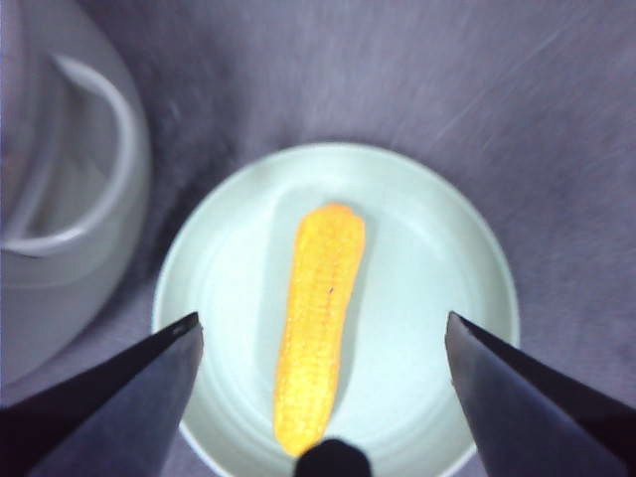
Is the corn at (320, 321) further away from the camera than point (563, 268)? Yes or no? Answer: no
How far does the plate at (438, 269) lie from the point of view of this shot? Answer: around 27.6 centimetres
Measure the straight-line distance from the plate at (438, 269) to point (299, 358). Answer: around 10.3 centimetres
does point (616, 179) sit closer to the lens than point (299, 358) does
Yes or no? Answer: no
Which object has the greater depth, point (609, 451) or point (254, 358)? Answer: point (254, 358)
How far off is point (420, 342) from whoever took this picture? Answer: around 27.1 centimetres
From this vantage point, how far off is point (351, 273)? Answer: around 24.6 centimetres
